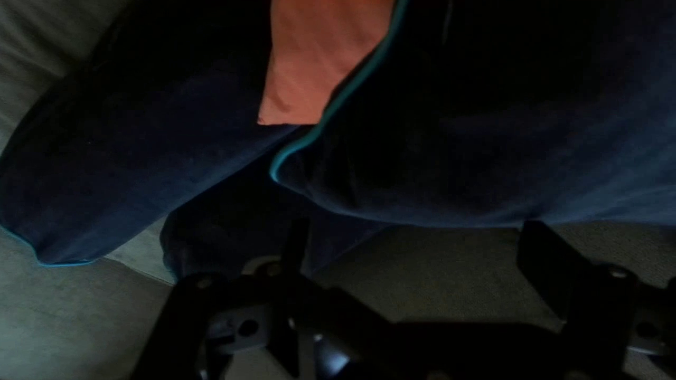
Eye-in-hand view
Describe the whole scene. Several dark blue pillows with teal edging lie on a grey fabric surface that looks like a sofa. The corner of an orange pillow or piece of fabric shows between them. The dark fingers of a gripper reach in from the bottom of the view.
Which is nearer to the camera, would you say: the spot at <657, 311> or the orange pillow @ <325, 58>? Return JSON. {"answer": "spot at <657, 311>"}
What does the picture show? A gripper in front of dark blue pillows with teal piping and an orange piece of fabric on a greyish upholstered surface.
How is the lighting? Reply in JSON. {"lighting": "dim", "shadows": "deep"}
